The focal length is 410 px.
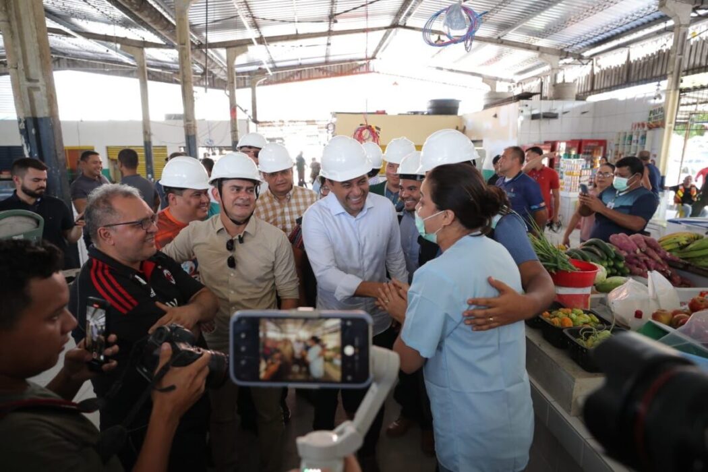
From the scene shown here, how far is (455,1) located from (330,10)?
306cm

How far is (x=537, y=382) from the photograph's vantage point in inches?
76.8

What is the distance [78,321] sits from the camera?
1.56 metres

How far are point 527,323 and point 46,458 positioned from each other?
6.78 feet

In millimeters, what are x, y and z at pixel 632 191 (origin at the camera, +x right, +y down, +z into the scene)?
(2397, -381, 3498)

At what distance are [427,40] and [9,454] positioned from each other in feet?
22.1

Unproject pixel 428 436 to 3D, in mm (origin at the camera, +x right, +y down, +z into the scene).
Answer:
(474, 1276, 2582)

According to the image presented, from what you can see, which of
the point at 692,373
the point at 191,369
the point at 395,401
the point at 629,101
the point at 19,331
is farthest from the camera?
the point at 629,101

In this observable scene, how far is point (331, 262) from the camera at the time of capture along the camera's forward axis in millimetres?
2279

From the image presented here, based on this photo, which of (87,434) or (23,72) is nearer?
(87,434)

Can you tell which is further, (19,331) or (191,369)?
(191,369)

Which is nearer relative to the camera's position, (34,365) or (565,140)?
(34,365)

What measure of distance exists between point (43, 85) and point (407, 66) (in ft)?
50.0

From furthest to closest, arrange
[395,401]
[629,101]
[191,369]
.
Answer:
[629,101] → [395,401] → [191,369]

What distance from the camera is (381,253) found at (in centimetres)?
246

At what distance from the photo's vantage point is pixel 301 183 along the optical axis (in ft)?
52.0

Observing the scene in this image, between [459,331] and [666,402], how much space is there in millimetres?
860

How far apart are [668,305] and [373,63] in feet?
56.8

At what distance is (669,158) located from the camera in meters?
8.71

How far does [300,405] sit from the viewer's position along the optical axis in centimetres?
310

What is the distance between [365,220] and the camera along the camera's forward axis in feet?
7.85

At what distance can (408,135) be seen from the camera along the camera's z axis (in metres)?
9.84

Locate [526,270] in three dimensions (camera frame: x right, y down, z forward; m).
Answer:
(0.75, 0.15, 1.77)
